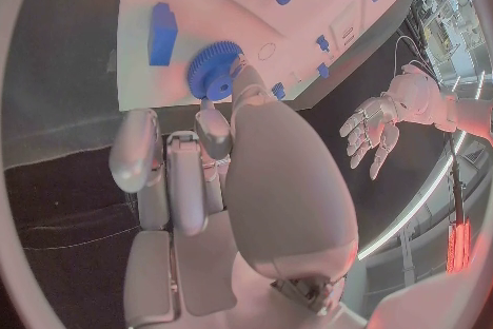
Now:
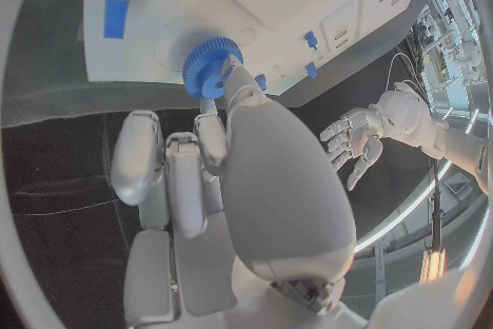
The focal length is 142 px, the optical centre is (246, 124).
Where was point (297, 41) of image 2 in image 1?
[310, 46]
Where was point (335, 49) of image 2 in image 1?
[343, 46]
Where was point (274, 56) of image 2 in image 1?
[290, 64]
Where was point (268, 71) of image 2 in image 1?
[285, 78]
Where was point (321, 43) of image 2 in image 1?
[331, 44]
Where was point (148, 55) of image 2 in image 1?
[179, 79]
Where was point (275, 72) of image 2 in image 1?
[292, 78]
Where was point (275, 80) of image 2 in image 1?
[292, 86]
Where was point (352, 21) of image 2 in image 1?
[357, 18]
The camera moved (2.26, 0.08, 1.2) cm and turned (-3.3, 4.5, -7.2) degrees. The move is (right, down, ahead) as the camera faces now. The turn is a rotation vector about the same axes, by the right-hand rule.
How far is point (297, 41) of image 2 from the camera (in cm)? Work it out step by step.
In image 1: (310, 46)
Lens distortion: too large to triangulate
Estimated depth ≈ 18.7 cm
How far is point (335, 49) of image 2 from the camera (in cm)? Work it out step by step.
In image 1: (343, 46)
Lens distortion: too large to triangulate
Estimated depth ≈ 23.0 cm
